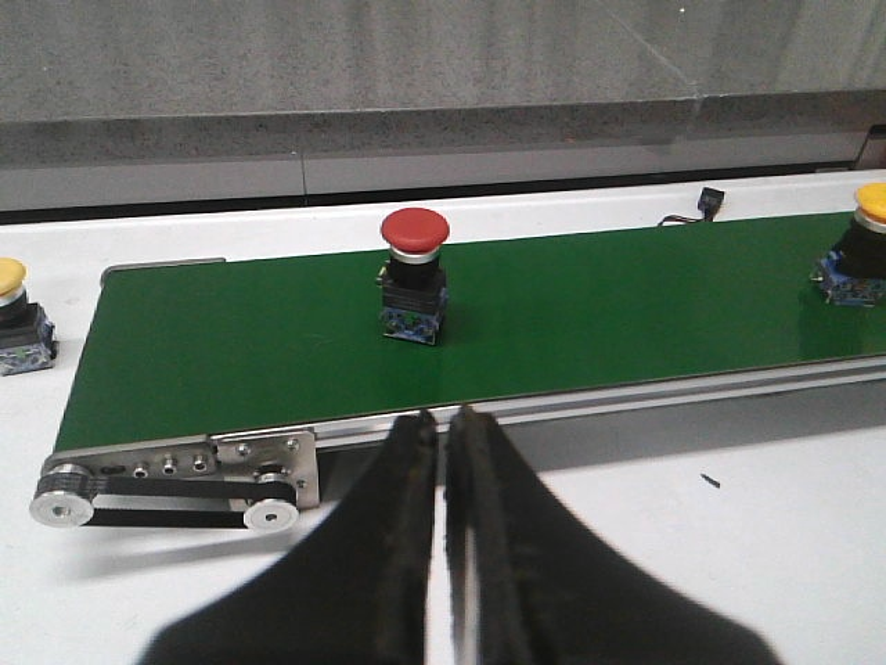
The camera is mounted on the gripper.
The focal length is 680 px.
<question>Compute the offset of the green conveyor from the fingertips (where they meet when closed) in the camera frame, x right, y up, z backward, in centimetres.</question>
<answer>-13.5, 0.8, -28.7</answer>
